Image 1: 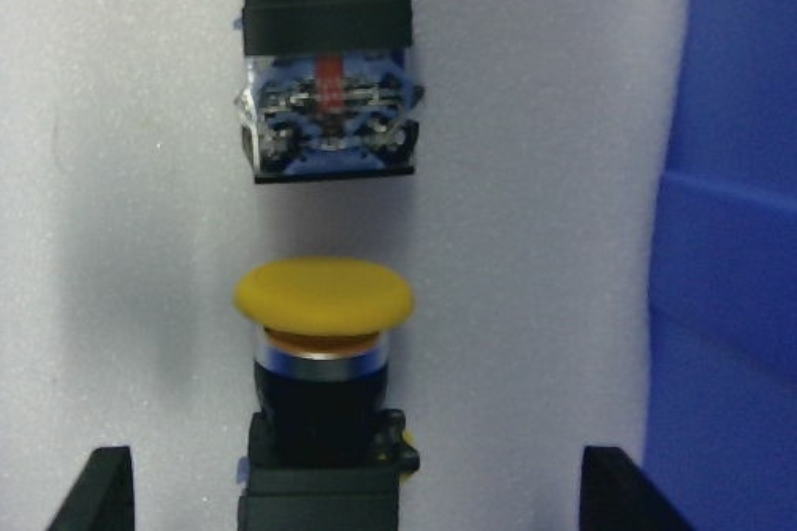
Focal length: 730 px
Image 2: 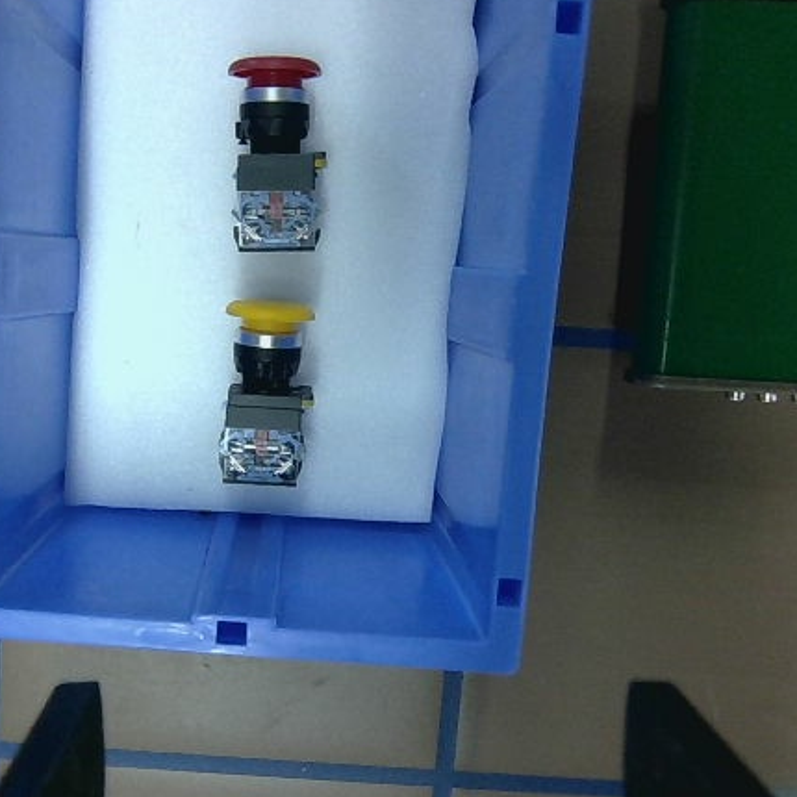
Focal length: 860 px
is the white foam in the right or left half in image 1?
left
